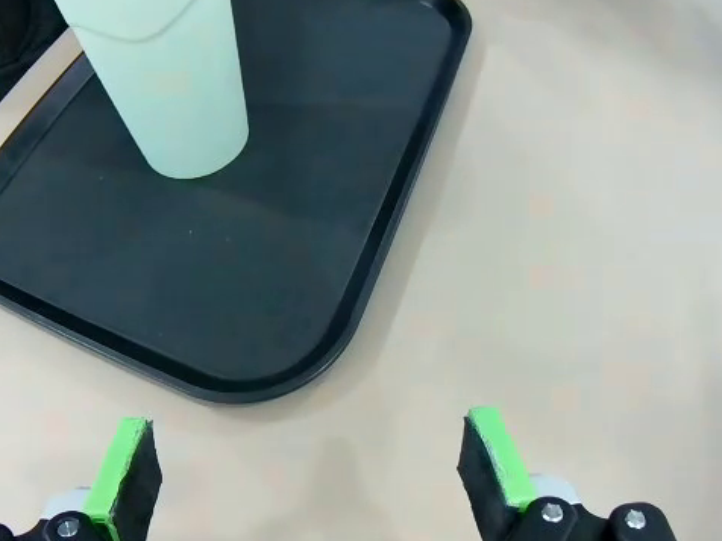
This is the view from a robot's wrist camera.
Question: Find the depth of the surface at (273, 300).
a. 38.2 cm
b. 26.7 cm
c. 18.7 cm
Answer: b

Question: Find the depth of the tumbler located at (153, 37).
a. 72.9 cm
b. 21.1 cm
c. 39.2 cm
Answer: b

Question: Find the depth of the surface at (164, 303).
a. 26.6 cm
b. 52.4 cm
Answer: a

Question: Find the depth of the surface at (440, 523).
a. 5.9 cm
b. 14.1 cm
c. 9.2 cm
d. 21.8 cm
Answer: d

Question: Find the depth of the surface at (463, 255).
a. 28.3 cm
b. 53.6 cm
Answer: a

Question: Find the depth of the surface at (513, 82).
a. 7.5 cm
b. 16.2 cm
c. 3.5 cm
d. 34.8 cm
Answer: d

